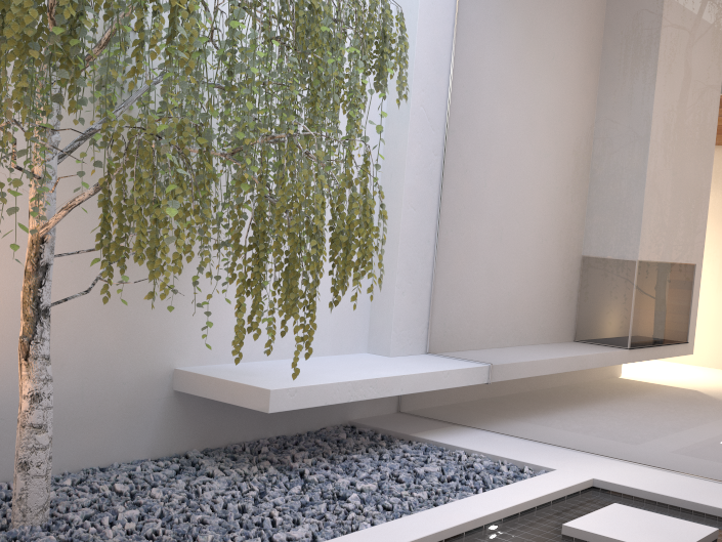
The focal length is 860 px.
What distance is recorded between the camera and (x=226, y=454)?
450 centimetres

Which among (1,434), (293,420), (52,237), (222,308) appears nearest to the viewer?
(52,237)

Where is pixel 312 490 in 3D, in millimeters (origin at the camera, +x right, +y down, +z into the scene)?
(-183, 939, 3908)

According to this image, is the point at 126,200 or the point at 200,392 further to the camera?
the point at 200,392

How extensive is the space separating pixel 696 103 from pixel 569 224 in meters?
0.95

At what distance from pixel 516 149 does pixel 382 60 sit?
60.5 inches

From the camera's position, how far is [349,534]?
324cm

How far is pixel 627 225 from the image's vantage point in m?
4.32

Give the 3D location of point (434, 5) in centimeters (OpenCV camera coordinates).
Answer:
(39, -151, 512)

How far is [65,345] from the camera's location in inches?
163

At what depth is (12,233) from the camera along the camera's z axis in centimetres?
398

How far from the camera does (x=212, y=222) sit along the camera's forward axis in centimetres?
297

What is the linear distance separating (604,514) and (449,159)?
2.52 metres

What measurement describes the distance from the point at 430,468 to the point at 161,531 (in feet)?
4.24

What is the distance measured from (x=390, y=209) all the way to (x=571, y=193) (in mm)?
1091

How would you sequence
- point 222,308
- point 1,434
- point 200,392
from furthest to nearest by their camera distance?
point 222,308
point 200,392
point 1,434

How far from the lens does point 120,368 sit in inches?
170

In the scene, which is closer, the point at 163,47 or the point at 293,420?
the point at 163,47

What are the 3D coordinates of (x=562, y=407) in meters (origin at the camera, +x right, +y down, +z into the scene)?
(1.06, 0.74, 4.58)

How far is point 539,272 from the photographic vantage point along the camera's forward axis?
4.72 m

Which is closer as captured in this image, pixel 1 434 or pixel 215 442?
pixel 1 434

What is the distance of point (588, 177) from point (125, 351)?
7.59 ft

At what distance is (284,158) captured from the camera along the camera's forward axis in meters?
2.90
